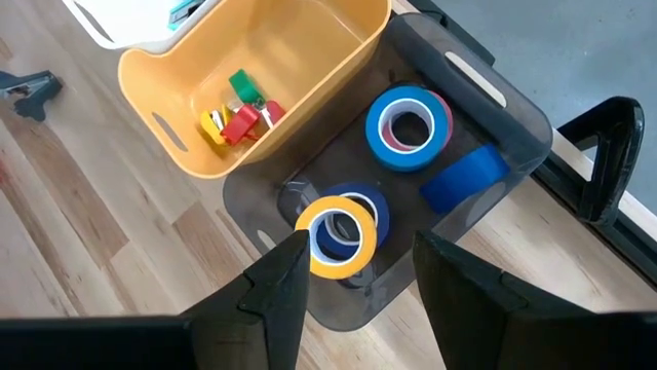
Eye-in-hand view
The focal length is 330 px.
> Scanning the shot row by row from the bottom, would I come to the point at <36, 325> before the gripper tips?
yes
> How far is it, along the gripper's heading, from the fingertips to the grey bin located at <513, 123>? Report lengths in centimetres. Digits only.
14
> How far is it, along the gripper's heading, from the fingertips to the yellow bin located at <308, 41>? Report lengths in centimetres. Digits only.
26
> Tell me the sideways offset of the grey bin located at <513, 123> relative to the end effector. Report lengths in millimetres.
right by 116
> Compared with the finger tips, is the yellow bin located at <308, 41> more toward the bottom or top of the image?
top
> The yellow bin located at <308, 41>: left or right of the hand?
left
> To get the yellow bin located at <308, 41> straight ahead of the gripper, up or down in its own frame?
up
